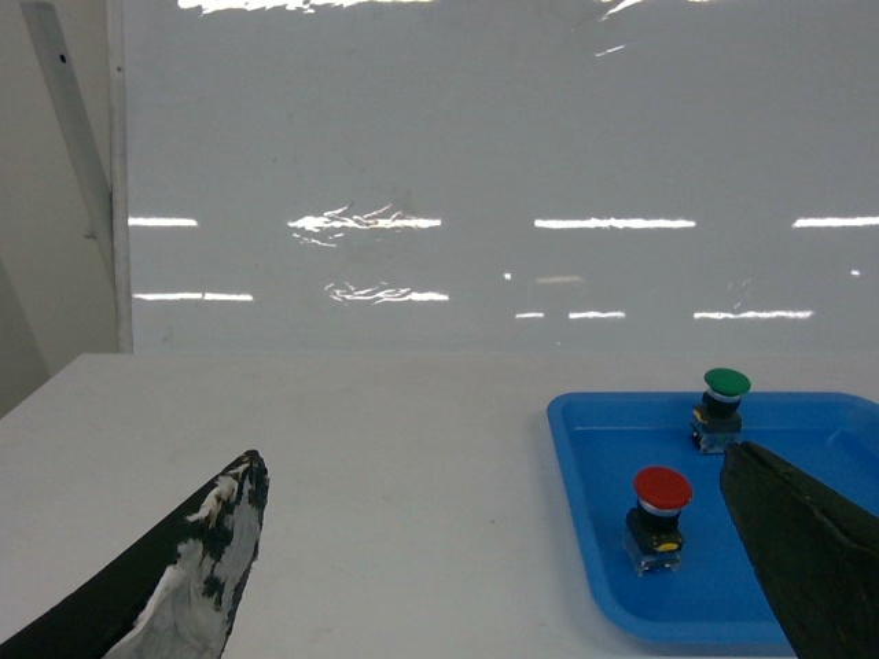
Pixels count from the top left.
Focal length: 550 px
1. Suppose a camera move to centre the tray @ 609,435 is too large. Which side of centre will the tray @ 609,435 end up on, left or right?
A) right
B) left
B
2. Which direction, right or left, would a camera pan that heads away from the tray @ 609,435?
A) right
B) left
B
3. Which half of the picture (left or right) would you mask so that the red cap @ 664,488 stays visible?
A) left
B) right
A
